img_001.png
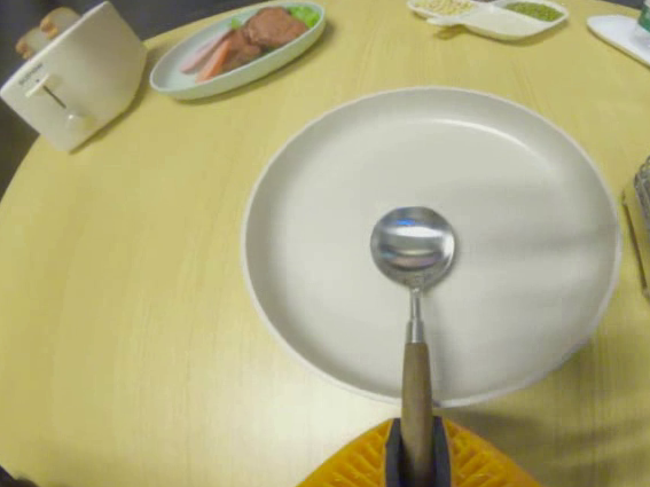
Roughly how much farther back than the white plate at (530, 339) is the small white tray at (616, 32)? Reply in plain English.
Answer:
13.4 cm more distance.
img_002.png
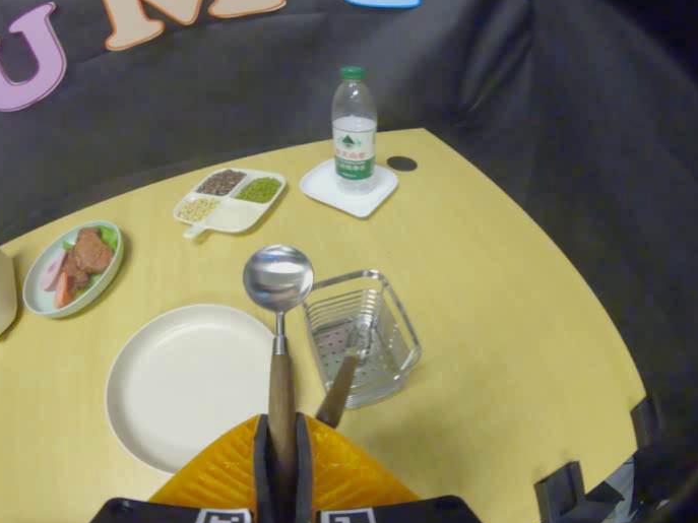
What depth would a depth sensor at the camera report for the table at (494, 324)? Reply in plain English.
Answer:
Estimated at 35.9 cm.
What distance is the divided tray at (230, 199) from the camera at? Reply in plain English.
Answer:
Depth: 52.6 cm.
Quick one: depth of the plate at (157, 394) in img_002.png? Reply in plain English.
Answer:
About 28.2 cm from the camera.
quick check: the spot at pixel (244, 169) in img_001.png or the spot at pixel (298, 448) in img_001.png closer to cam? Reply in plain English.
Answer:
The spot at pixel (298, 448) in img_001.png.
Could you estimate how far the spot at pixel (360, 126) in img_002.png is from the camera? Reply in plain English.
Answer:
The camera is 45.9 cm from the spot at pixel (360, 126) in img_002.png.
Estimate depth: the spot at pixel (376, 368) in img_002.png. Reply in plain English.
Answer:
Looks like 31.5 cm.
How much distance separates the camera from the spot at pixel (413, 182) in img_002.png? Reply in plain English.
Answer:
Somewhere near 57.3 cm.
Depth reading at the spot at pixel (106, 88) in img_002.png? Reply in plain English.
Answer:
Depth: 45.9 cm.
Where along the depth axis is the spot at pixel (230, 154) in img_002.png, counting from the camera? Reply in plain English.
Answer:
Roughly 71.3 cm.
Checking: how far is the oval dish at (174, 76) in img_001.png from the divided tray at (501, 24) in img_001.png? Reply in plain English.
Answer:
approx 37.4 cm
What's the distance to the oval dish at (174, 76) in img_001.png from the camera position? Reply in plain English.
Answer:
Somewhere near 38.9 cm.
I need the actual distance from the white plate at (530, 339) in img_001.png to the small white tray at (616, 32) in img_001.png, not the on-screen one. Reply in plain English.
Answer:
I'd say 46.8 cm.
